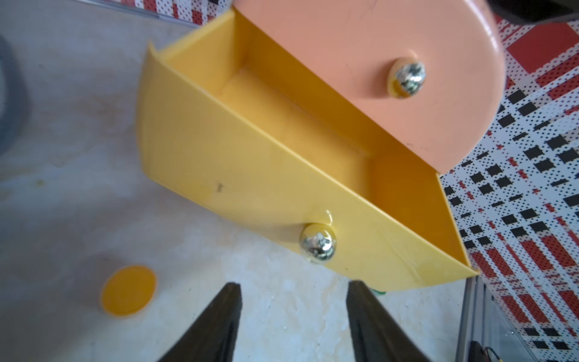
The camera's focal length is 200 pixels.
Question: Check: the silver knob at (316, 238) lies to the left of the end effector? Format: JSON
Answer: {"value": false}

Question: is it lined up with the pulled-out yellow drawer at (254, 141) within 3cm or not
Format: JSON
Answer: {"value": false}

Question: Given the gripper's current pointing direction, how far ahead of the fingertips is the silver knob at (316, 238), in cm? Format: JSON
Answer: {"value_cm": 2.7}

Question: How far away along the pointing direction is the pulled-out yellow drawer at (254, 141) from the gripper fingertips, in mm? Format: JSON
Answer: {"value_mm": 22}

